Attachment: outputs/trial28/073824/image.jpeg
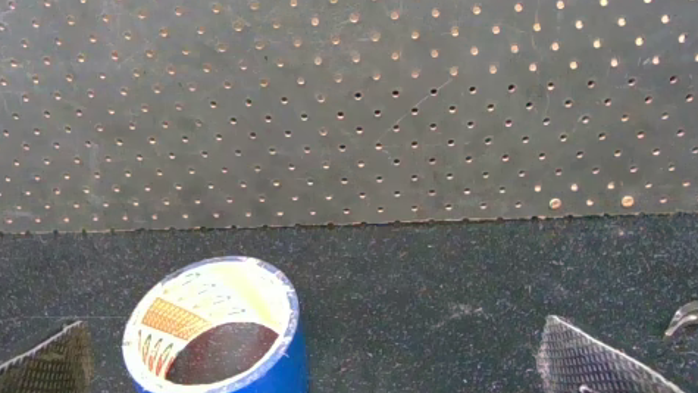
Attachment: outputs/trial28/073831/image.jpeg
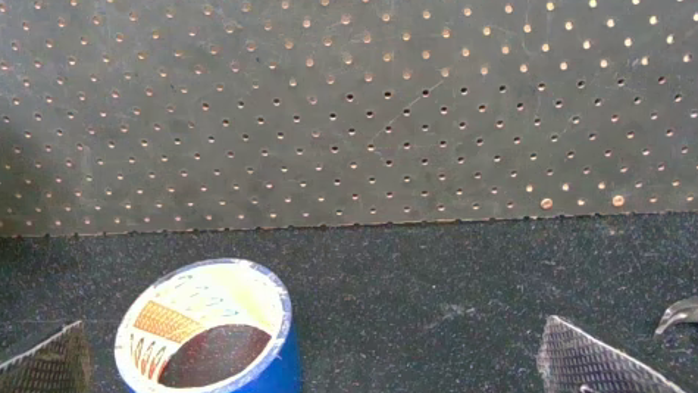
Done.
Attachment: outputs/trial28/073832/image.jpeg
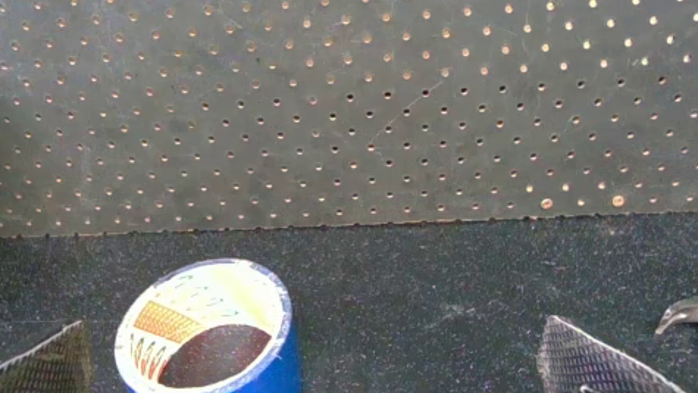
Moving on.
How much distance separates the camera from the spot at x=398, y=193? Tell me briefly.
Depth: 0.369 m.
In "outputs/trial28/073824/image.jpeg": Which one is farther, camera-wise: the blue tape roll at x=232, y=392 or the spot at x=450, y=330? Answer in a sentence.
The spot at x=450, y=330 is the more distant one.
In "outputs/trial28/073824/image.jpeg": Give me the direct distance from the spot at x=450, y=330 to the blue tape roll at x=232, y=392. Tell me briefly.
Approximately 0.142 m.
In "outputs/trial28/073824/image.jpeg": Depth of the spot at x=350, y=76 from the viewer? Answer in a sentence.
It's 0.327 m away.
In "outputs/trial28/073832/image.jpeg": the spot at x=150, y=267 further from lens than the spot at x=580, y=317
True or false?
True
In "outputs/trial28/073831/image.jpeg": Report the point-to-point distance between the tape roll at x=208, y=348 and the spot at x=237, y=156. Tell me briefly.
0.140 m
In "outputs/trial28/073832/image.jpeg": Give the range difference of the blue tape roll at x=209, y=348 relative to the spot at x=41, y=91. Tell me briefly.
Looks like -0.046 m.
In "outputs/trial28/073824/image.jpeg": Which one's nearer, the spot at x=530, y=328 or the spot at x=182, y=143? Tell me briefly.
The spot at x=530, y=328, it seems.
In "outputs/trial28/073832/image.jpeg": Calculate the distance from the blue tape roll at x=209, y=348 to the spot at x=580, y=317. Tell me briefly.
Looks like 0.221 m.
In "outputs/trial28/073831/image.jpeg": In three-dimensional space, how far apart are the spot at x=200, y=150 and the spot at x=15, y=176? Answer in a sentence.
That's roughly 0.158 m.
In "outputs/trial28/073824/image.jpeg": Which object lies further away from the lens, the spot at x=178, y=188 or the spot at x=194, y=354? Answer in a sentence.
It would be the spot at x=178, y=188.
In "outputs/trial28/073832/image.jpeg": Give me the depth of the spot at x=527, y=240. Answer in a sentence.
Its depth is about 0.360 m.
